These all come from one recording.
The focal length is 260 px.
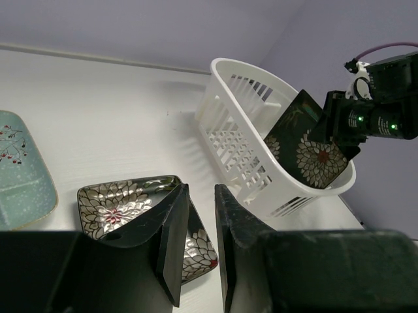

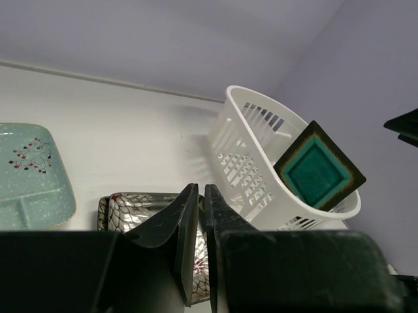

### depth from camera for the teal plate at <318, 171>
I'd estimate 63.3 centimeters.

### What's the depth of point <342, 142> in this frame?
Roughly 84.8 centimeters.

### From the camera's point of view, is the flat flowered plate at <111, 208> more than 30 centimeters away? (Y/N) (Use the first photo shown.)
Y

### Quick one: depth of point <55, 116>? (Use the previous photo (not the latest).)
It's about 48.3 centimeters away.

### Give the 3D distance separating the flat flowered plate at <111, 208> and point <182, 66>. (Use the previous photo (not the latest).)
60.8 centimeters

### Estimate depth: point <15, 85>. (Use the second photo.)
Maybe 53.0 centimeters.

